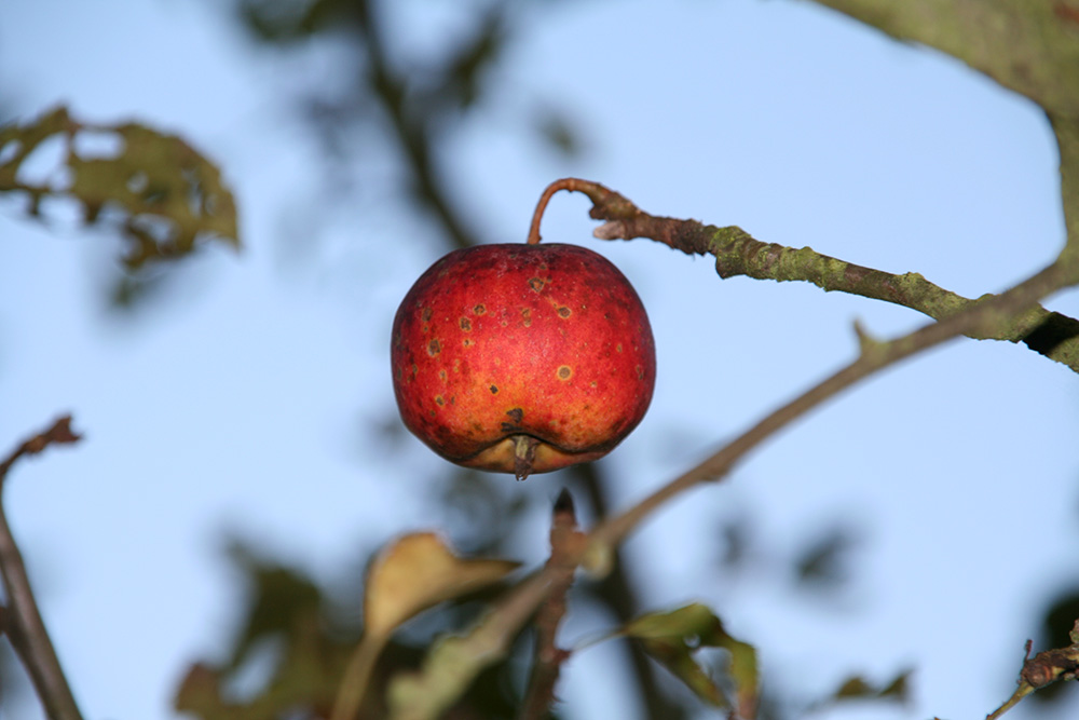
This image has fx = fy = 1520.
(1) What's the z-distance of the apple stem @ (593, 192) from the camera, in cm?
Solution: about 37.6 cm
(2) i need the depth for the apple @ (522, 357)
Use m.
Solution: about 0.349 m
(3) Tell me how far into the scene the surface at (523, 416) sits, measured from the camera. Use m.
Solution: about 0.355 m
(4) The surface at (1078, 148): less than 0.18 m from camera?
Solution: nope
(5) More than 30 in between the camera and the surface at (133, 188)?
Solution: nope
